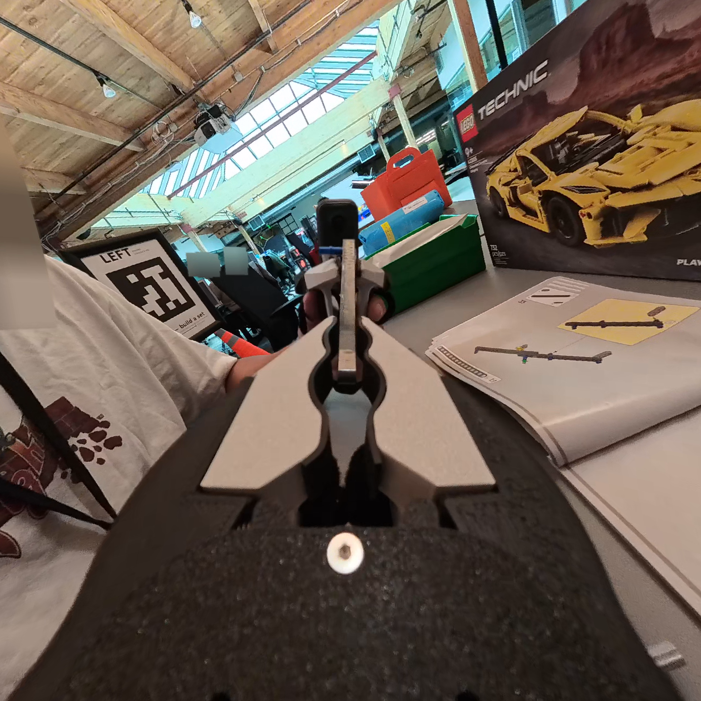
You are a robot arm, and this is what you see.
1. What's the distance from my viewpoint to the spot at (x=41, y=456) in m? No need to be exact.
0.3
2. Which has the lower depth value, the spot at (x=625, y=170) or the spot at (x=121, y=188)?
spot at (x=625, y=170)
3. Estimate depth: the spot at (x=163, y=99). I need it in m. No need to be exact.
4.0
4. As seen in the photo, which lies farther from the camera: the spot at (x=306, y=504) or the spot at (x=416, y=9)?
spot at (x=416, y=9)
